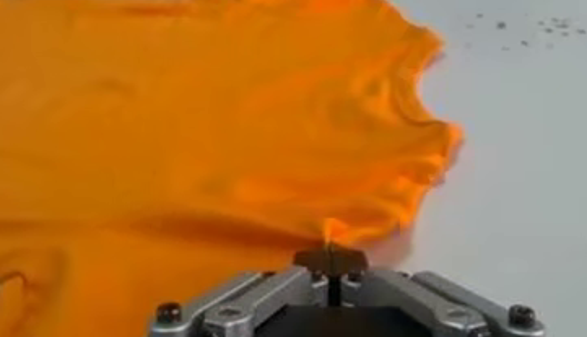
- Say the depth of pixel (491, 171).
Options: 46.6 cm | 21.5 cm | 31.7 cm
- 31.7 cm
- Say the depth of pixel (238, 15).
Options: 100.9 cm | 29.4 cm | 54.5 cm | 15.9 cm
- 54.5 cm
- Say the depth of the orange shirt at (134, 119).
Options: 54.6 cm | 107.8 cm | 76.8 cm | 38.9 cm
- 38.9 cm
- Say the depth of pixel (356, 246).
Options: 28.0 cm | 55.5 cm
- 28.0 cm
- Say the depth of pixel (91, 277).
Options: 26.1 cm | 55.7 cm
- 26.1 cm
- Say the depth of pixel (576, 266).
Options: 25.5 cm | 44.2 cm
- 25.5 cm
